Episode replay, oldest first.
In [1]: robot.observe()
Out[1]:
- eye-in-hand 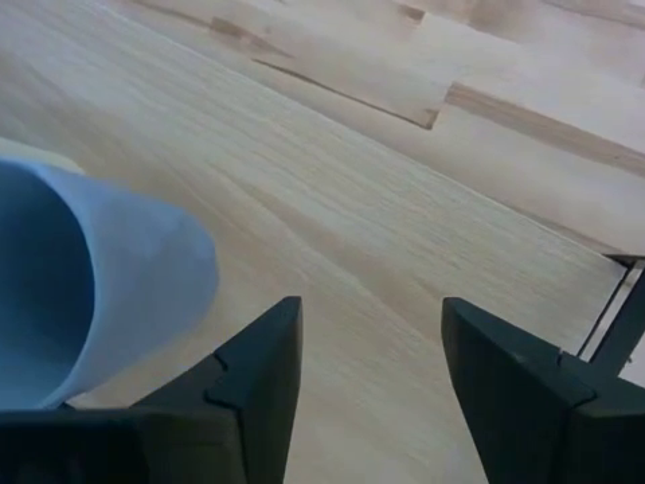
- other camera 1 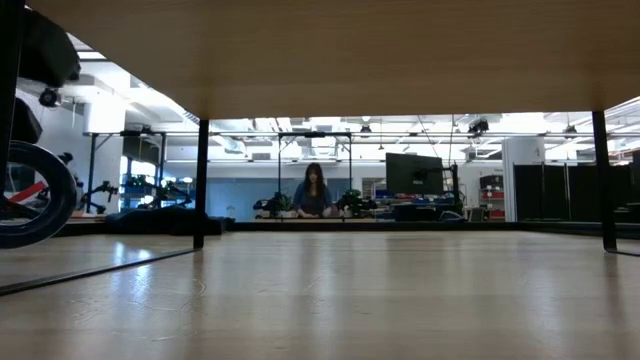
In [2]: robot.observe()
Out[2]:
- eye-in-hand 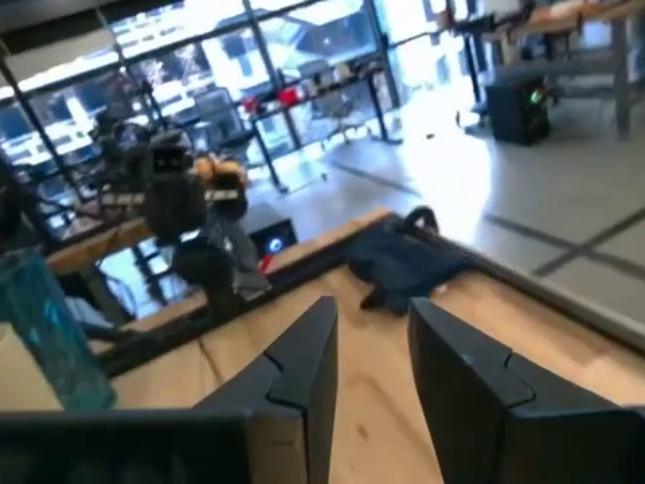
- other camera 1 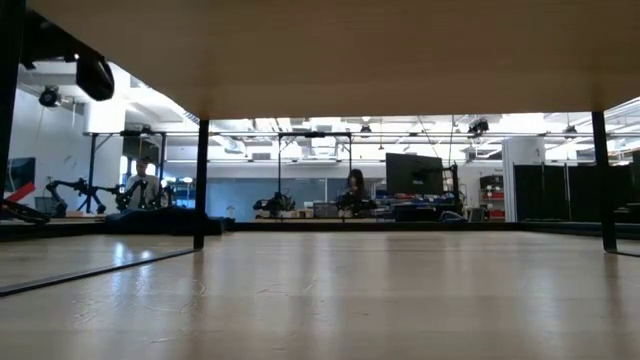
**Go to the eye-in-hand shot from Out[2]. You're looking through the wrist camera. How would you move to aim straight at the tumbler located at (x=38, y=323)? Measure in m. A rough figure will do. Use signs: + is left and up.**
(+0.26, -0.13)

